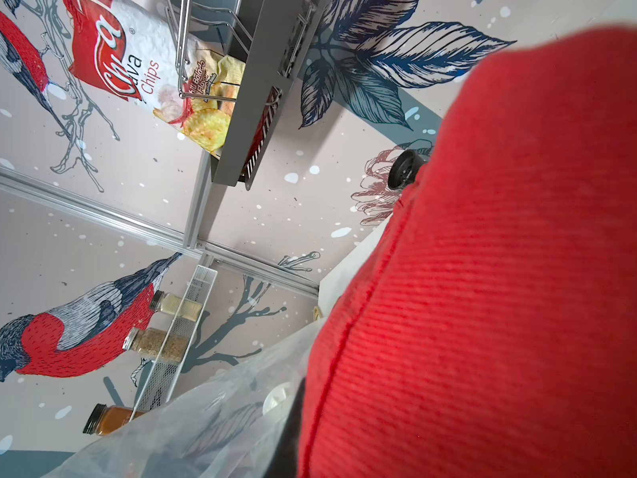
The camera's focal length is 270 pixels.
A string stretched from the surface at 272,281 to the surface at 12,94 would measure 70 cm.
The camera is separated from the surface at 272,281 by 90 cm.
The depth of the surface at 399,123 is 52 cm.
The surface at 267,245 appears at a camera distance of 84 cm.
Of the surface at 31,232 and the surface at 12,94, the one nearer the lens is the surface at 12,94.
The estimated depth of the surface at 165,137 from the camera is 59 cm.
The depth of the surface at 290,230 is 78 cm.
